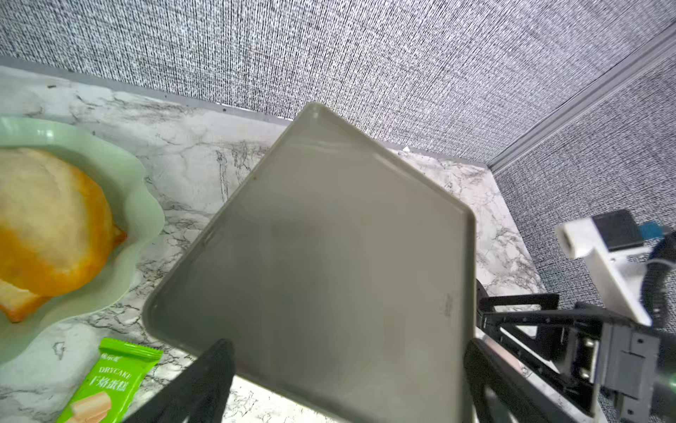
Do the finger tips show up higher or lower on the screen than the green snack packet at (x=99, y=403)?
In the picture, the finger tips appear higher than the green snack packet at (x=99, y=403).
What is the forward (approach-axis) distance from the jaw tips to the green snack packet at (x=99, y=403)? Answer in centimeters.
Looks like 5.7 centimeters.
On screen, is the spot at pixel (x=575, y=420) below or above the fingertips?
In the frame, the spot at pixel (x=575, y=420) is below the fingertips.
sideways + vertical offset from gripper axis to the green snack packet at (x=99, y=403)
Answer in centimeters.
Move 22.2 centimeters left and 15.5 centimeters down.
